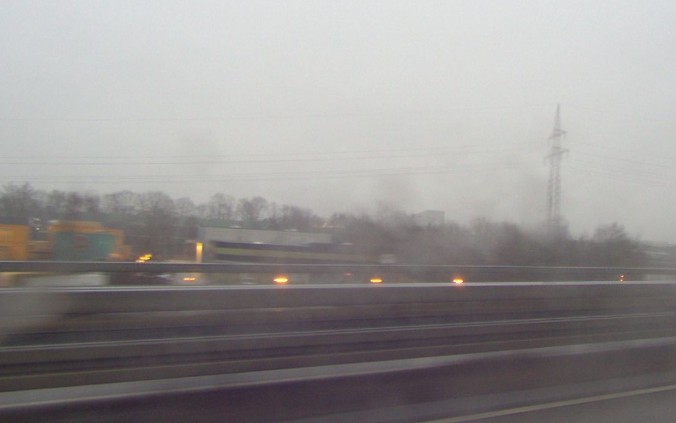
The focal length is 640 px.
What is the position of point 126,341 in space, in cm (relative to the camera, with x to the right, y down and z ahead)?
(-178, 105, 537)

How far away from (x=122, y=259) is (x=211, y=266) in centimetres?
185

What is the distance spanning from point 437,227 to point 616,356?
46.6 m

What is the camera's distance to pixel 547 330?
312 inches

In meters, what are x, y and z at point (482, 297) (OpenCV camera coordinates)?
(1.74, 0.99, 7.65)

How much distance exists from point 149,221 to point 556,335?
60201 millimetres

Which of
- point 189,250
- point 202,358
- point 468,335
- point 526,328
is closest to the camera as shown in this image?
point 202,358

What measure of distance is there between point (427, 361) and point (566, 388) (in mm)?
1775

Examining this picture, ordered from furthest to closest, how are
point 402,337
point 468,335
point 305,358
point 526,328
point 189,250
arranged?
point 189,250 > point 526,328 > point 468,335 > point 402,337 > point 305,358

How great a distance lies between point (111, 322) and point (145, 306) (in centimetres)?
47

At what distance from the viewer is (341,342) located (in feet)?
20.9

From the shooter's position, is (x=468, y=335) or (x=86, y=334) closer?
(x=86, y=334)

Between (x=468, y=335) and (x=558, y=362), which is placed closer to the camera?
(x=468, y=335)

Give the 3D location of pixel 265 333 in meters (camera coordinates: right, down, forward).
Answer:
(-0.68, 1.10, 5.95)

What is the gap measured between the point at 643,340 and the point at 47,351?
816 cm

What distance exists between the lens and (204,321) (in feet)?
21.0

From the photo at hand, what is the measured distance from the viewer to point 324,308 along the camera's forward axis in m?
6.79

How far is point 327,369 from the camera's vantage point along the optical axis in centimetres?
721

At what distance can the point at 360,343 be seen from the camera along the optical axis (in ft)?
21.0

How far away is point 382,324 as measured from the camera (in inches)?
263

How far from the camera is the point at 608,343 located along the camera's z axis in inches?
353

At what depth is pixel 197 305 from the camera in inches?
227

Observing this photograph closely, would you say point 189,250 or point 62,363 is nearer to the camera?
point 62,363
